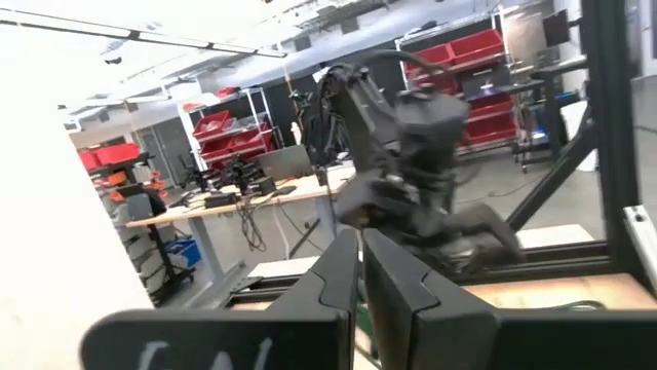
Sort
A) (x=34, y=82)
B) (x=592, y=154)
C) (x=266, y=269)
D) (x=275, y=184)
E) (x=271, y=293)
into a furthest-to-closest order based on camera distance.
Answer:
(x=275, y=184)
(x=266, y=269)
(x=271, y=293)
(x=592, y=154)
(x=34, y=82)

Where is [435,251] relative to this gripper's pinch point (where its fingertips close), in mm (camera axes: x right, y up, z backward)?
(78, -34, -172)

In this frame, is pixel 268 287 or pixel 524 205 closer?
pixel 524 205

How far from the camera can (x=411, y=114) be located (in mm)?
324

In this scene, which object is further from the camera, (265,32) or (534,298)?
(265,32)

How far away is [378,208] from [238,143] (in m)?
4.13

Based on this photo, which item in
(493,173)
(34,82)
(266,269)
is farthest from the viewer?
(493,173)

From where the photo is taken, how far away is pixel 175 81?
482.7cm

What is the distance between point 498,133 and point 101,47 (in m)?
5.03

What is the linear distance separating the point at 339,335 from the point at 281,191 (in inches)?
79.30

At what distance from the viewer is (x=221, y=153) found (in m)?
4.21

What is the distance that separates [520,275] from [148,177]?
3.06 meters

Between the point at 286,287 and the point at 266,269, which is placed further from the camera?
the point at 266,269

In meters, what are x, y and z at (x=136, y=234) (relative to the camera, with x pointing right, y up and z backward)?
(-1.681, -0.402, -2.840)

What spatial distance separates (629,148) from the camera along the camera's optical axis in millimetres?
456

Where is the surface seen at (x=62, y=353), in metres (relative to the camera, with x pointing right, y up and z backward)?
(-0.148, -0.091, -0.181)

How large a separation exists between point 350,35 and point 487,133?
2.30m

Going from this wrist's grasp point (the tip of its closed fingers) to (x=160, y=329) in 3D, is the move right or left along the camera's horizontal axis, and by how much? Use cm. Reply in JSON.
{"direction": "left", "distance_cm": 2.8}

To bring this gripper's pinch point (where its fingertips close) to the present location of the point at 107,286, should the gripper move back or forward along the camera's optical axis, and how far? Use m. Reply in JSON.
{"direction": "forward", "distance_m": 0.102}

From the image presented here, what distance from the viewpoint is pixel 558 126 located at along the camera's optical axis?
3493mm

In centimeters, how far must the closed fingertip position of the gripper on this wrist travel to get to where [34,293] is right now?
19.1

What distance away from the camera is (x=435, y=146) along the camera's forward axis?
309 mm

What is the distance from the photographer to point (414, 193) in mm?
323

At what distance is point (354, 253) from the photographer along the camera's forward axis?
0.280ft

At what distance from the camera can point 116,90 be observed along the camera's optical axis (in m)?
4.47

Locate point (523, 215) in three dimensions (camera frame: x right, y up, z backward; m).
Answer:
(0.307, -0.044, -0.528)

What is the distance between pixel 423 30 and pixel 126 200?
159.92 inches
